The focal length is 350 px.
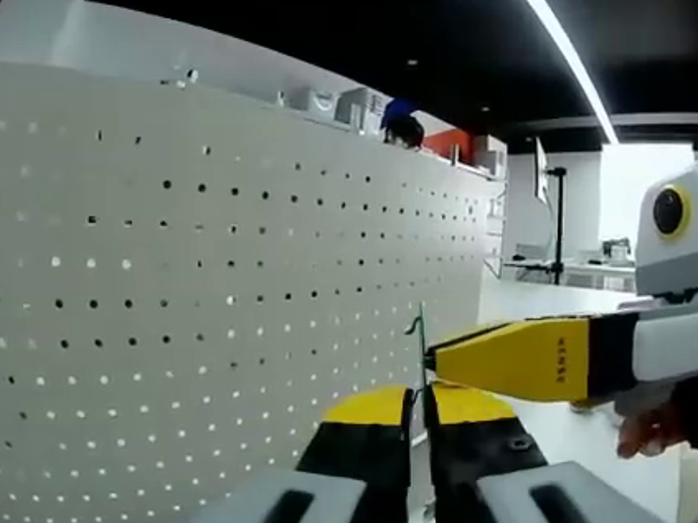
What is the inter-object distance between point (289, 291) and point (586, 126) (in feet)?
17.394

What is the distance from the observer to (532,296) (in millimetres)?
1456

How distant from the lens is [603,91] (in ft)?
9.695

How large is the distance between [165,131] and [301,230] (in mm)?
132

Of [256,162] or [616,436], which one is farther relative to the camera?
[616,436]

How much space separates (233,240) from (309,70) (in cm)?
318.5

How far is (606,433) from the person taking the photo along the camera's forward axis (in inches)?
14.56

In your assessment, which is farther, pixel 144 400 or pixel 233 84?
pixel 233 84

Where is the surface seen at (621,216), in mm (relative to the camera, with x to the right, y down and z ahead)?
(4009, -576, 4006)

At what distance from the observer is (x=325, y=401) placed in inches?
12.54

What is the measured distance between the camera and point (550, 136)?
4511mm

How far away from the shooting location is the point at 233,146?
0.761 ft

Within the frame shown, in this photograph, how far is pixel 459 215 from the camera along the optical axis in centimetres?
43.0

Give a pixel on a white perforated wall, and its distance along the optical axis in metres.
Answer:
(129, 299), 0.198 metres

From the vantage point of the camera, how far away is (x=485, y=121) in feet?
14.129

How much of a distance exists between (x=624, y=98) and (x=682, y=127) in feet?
5.005

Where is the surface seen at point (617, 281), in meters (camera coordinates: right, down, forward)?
(2.639, 0.275, 2.725)

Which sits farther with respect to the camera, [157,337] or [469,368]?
[157,337]
